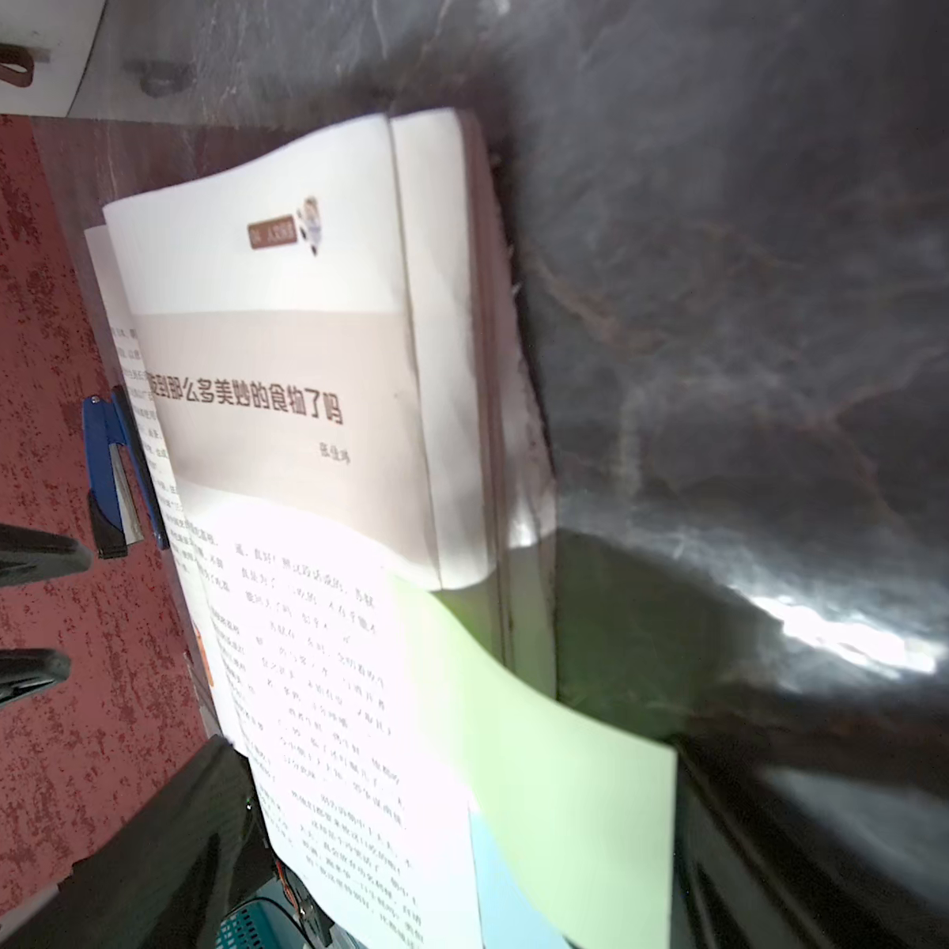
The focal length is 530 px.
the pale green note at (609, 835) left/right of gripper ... right
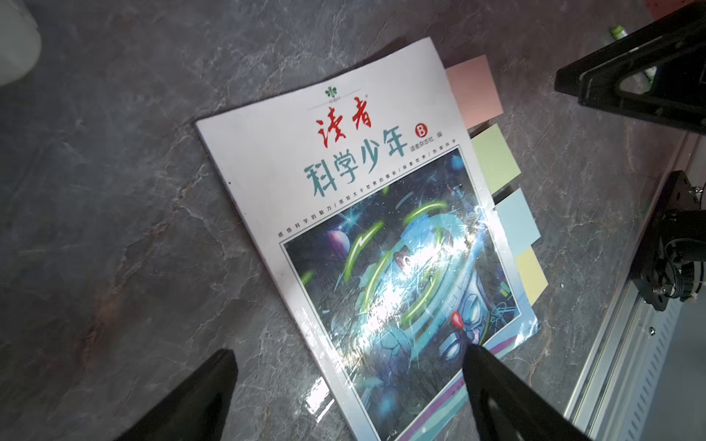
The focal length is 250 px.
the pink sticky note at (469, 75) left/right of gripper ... right
